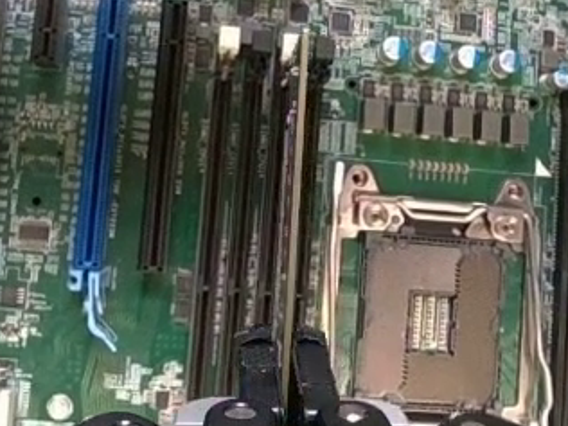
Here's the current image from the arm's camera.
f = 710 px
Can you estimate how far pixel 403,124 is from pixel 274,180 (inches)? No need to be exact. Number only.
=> 2
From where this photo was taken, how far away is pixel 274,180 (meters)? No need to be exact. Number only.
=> 0.24
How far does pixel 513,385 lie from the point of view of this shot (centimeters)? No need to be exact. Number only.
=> 25
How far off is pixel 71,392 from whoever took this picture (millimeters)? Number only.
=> 229
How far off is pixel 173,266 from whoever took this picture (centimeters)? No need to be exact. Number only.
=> 23
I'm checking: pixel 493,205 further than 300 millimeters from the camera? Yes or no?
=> no
